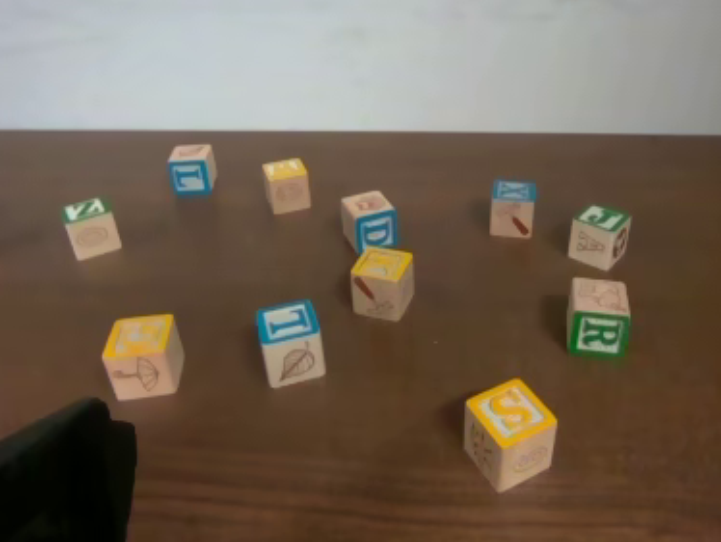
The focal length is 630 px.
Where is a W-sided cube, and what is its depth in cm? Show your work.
Pixel: (288, 328)
Edges: (283, 306), (300, 381)
Size in the image = √((300 − 283)² + (381 − 306)²) = 77 px
True size ≈ 4.1 cm
Depth = focal length × true size / size in the image = 630 × 4.1 / 77 = 33.5 cm
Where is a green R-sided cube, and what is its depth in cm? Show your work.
Pixel: (596, 325)
Edges: (598, 280), (598, 355)
Size in the image = 355 − 280 = 75 px
True size ≈ 4.1 cm
Depth = focal length × true size / size in the image = 630 × 4.1 / 75 = 34.4 cm
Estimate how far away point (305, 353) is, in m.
0.32
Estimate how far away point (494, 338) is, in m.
0.36
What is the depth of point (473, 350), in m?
0.35
